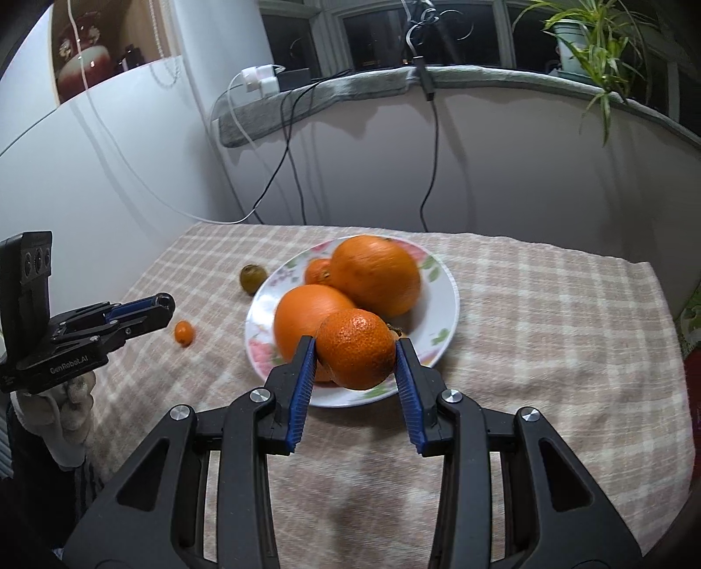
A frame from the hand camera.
Input: Based on this photo, what's the distance between the surface at (389,195) and the surface at (281,117) (cm)?
Output: 24.7
Input: Which is farther away in this picture, the surface at (389,195) or the surface at (373,433)?
Output: surface at (389,195)
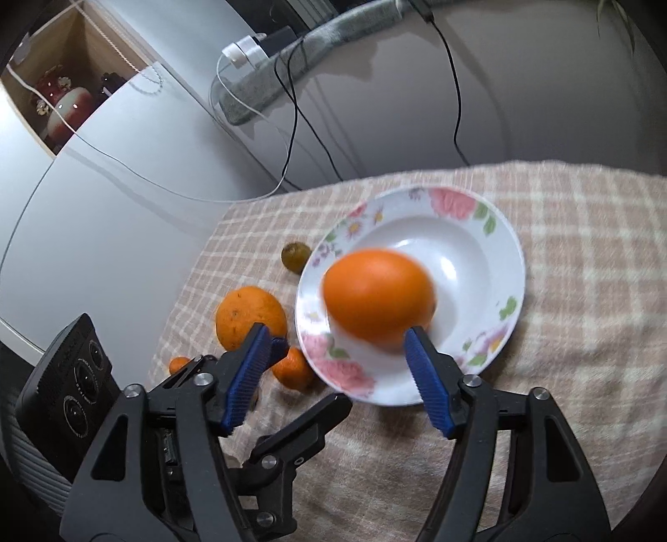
Input: Based on this photo, what's the distance between the surface at (302,80) and the surface at (341,164) (cm)?
Output: 20.1
Input: Which is farther away in this picture, the surface at (302,80) or the surface at (200,274)?
Output: surface at (200,274)
